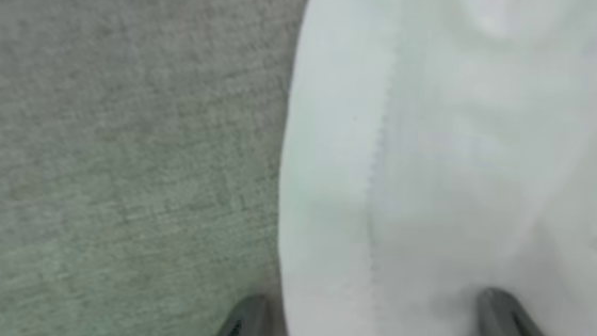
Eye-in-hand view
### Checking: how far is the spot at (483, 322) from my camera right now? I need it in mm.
I'd estimate 87 millimetres.

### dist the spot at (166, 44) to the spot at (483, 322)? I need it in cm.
My estimate is 7.6 centimetres.

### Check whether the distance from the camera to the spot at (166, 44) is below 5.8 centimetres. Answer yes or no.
no

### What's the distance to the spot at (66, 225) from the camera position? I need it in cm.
Close to 10.1 centimetres.

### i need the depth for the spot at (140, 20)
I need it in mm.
That's 105 millimetres.

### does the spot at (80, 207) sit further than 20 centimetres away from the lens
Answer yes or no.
no

